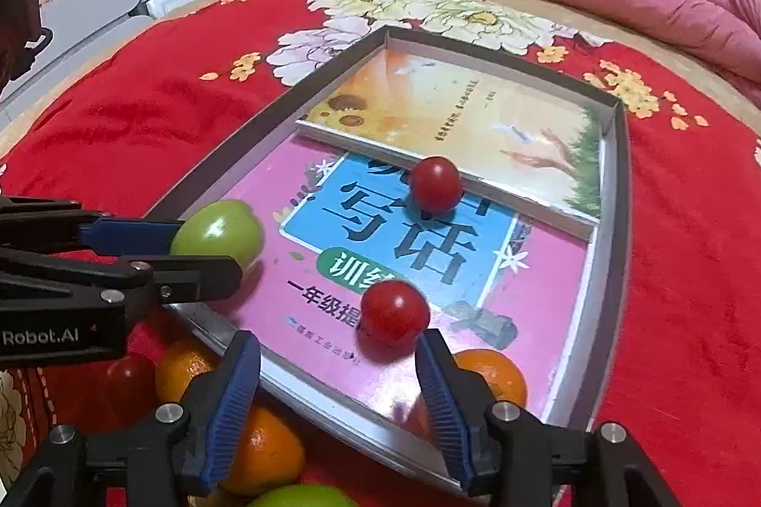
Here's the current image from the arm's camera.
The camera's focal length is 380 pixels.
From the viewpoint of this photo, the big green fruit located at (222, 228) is 17 cm away.
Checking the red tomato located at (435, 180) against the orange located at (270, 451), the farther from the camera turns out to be the red tomato.
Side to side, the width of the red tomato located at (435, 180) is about 3 cm.
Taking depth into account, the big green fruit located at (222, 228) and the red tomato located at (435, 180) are 11 cm apart.
